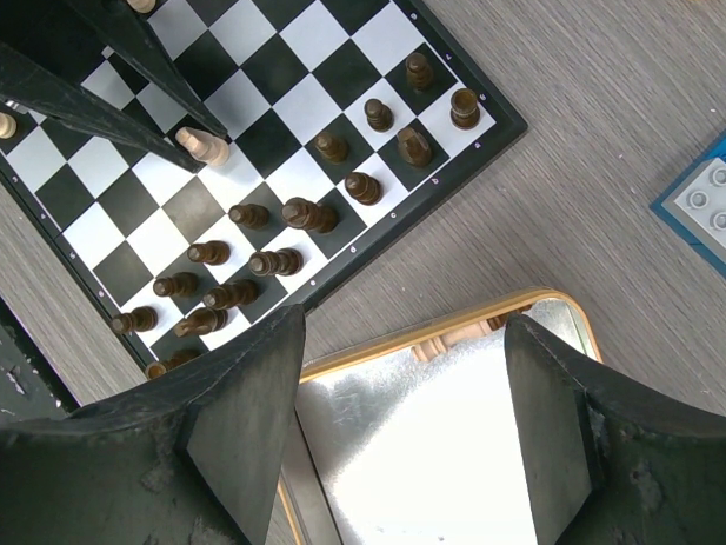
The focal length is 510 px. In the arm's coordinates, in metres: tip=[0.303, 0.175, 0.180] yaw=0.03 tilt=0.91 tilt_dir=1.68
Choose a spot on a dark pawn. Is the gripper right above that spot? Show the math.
Dark pawn: pixel (310, 215)
Going straight down, the gripper lands at: (434, 297)
Offset right in the picture ≈ -0.060 m
Offset up in the picture ≈ 0.045 m
Picture right, in the arm's axes = (cos(yaw), sin(yaw)) = (cos(0.03), sin(0.03)) = (1.000, 0.030)
Picture up, in the arm's axes = (-sin(yaw), cos(yaw)) = (-0.030, 1.000)
Move = offset right × picture right + offset up × picture up = -0.060 × (1.000, 0.030) + 0.045 × (-0.030, 1.000) = (-0.061, 0.043) m
Target = tip + move = (0.303, 0.175) + (-0.061, 0.043) = (0.242, 0.218) m
Distance to move = √((-0.061)² + 0.043²) = 0.075 m
Lined up (within 0.02 m)? 0.075 ≥ 0.02, so no
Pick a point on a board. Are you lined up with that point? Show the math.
Board: pixel (288, 50)
Going straight down, the gripper lands at: (434, 297)
Offset right in the picture ≈ -0.087 m
Offset up in the picture ≈ 0.151 m
Picture right, in the arm's axes = (cos(yaw), sin(yaw)) = (cos(0.03), sin(0.03)) = (1.000, 0.030)
Picture up, in the arm's axes = (-sin(yaw), cos(yaw)) = (-0.030, 1.000)
Move = offset right × picture right + offset up × picture up = -0.087 × (1.000, 0.030) + 0.151 × (-0.030, 1.000) = (-0.092, 0.148) m
Target = tip + move = (0.303, 0.175) + (-0.092, 0.148) = (0.211, 0.323) m
Distance to move = √((-0.092)² + 0.148²) = 0.174 m
Lined up (within 0.02 m)? 0.174 ≥ 0.02, so no
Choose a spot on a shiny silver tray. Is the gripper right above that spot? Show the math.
Shiny silver tray: pixel (403, 474)
Going straight down, the gripper lands at: (434, 297)
Offset right in the picture ≈ -0.019 m
Offset up in the picture ≈ -0.110 m
Picture right, in the arm's axes = (cos(yaw), sin(yaw)) = (cos(0.03), sin(0.03)) = (1.000, 0.030)
Picture up, in the arm's axes = (-sin(yaw), cos(yaw)) = (-0.030, 1.000)
Move = offset right × picture right + offset up × picture up = -0.019 × (1.000, 0.030) + (-0.110) × (-0.030, 1.000) = (-0.016, -0.111) m
Target = tip + move = (0.303, 0.175) + (-0.016, -0.111) = (0.287, 0.064) m
Distance to move = √((-0.016)² + (-0.111)²) = 0.112 m
Lined up (within 0.02 m)? 0.112 ≥ 0.02, so no
